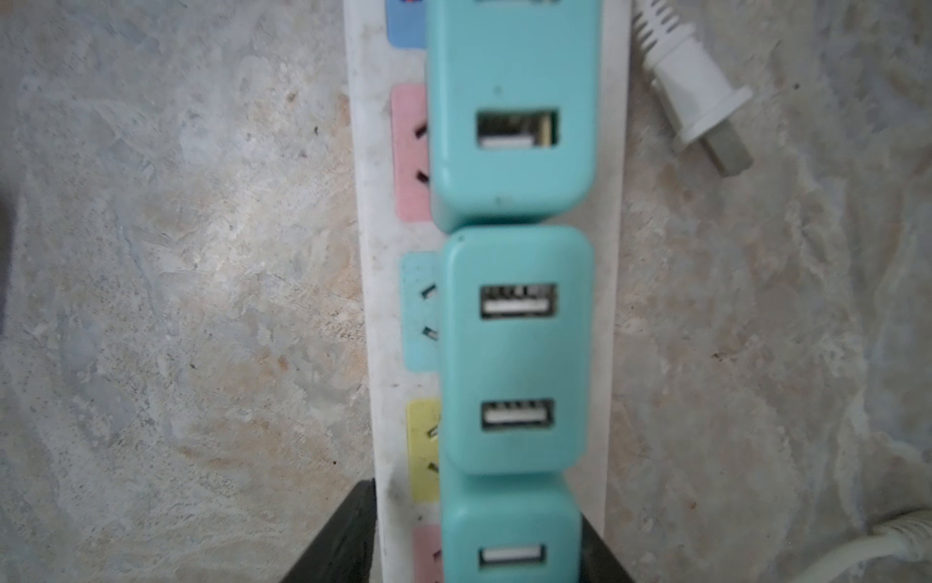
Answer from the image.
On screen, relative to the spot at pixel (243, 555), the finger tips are higher.
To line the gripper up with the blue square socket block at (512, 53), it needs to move 9 millimetres right.
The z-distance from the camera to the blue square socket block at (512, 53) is 54 millimetres.
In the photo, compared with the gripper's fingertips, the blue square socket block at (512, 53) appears higher.
